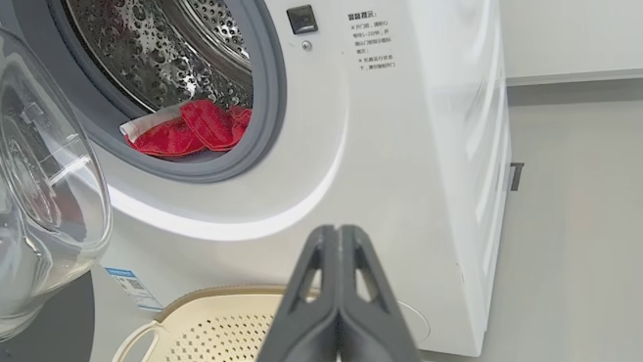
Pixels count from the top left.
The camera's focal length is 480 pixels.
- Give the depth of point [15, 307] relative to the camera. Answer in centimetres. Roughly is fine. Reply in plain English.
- That's 33 cm.
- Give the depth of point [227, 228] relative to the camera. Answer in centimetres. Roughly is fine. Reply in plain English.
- That's 56 cm.
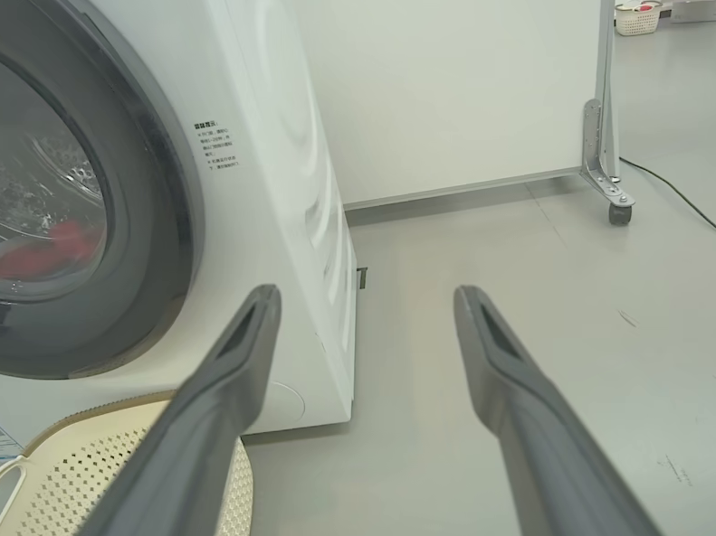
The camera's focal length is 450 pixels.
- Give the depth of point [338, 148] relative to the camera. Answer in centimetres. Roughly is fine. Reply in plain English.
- That's 99 cm.
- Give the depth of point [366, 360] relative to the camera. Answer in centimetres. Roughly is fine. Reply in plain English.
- That's 72 cm.
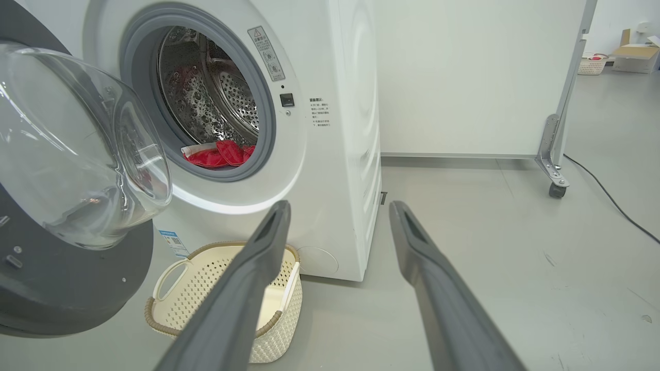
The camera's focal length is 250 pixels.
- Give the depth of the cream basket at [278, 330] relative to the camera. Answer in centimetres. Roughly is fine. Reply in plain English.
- That's 44 cm.
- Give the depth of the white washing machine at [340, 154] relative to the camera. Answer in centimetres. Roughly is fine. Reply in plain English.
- That's 42 cm.
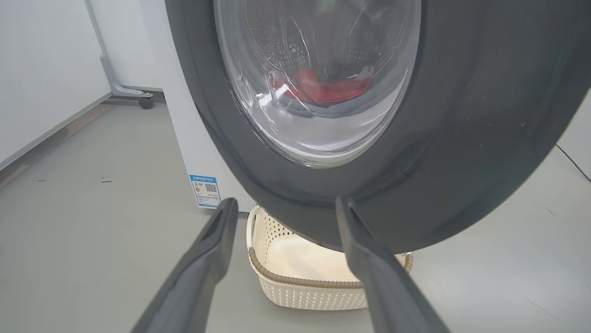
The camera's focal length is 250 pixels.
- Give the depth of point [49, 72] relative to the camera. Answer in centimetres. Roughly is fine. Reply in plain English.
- That's 73 cm.
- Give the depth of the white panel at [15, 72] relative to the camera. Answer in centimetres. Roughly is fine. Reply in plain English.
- That's 64 cm.
